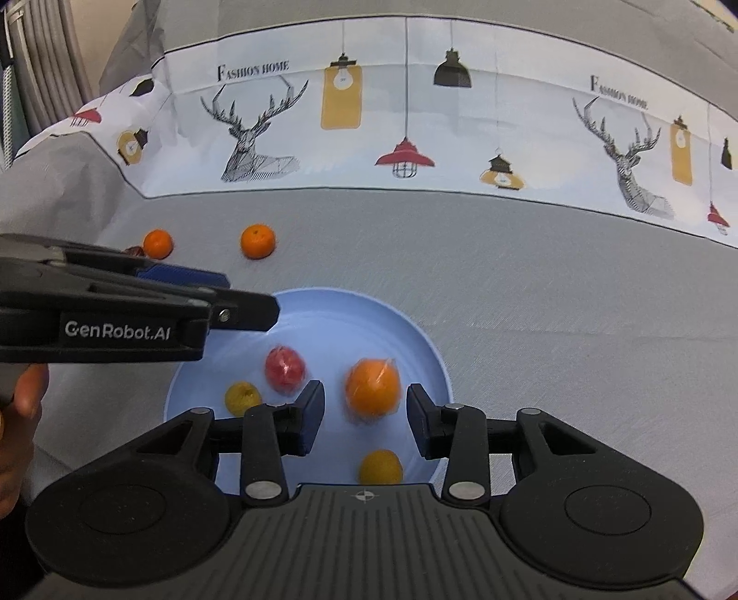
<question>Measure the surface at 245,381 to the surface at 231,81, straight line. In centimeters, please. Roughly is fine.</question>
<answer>approx. 51 cm</answer>
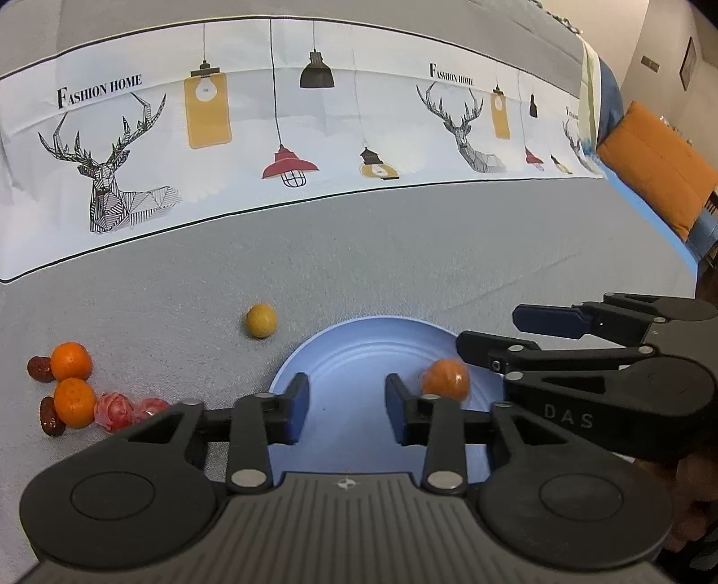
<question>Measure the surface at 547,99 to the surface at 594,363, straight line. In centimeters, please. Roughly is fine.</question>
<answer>approx. 95 cm</answer>
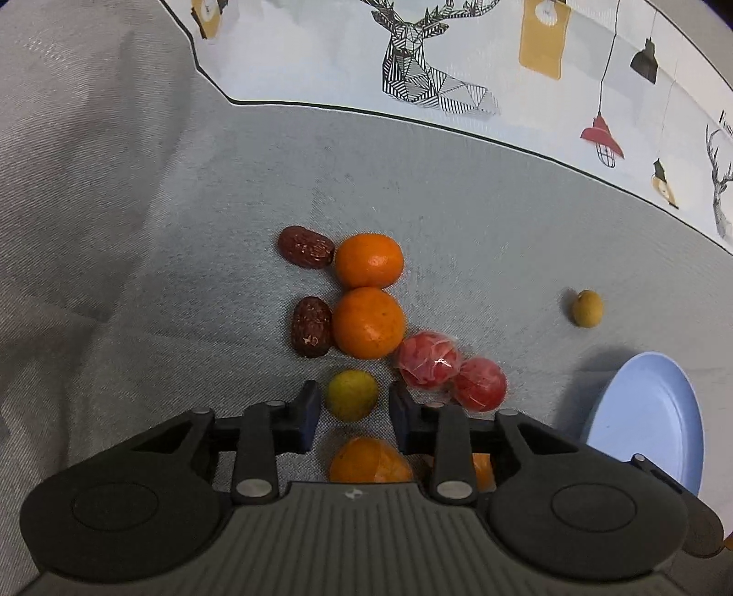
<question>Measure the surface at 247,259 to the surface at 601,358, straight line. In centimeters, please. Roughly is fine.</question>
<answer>approx. 27 cm</answer>
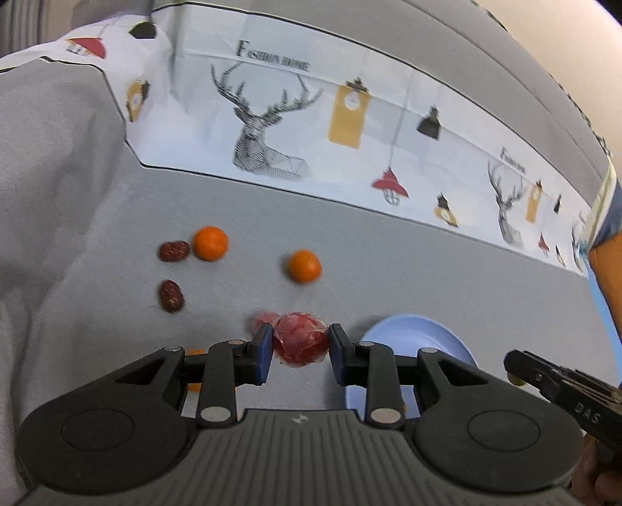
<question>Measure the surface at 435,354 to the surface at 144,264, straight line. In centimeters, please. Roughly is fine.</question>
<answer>approx. 28 cm</answer>
